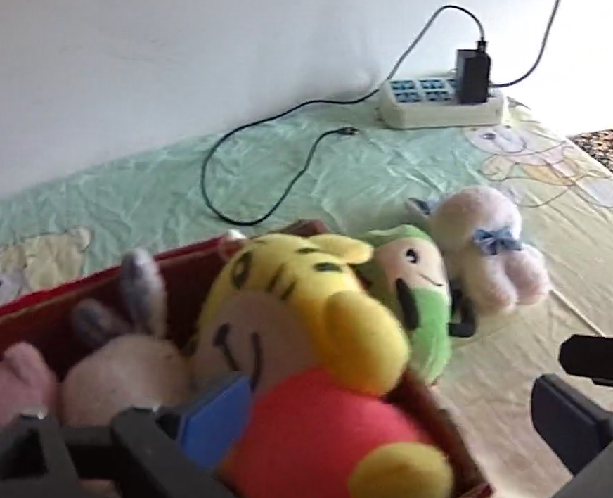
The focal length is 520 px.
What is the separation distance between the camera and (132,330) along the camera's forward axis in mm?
279

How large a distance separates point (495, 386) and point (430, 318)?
7.6 centimetres

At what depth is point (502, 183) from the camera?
54.5 cm

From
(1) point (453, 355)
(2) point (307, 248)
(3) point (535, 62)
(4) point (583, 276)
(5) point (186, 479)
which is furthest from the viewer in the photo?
(3) point (535, 62)

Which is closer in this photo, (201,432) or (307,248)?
(201,432)

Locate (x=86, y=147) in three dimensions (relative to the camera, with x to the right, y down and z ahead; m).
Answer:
(-0.289, -0.129, 0.628)

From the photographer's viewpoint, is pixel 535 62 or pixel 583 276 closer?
pixel 583 276

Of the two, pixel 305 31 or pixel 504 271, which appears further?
pixel 305 31

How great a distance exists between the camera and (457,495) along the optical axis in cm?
17.7

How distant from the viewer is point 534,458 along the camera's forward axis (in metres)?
0.30

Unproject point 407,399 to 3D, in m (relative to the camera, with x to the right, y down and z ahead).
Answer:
(0.042, 0.065, 0.216)

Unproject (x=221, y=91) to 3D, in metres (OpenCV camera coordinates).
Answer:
(-0.115, -0.203, 0.655)

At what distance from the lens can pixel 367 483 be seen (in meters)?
0.16

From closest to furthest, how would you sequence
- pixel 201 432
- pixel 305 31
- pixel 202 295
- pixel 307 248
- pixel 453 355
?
pixel 201 432, pixel 307 248, pixel 202 295, pixel 453 355, pixel 305 31

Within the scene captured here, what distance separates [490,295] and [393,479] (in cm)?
25.5

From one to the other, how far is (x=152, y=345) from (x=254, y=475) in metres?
0.08

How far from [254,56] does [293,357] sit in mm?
515

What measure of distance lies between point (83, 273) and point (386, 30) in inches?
19.69

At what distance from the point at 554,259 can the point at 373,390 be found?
1.029ft

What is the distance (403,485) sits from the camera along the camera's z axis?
6.26 inches

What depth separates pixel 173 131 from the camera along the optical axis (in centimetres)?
66.4

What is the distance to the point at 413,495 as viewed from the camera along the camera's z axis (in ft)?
0.52

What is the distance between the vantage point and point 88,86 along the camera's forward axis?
1.916ft
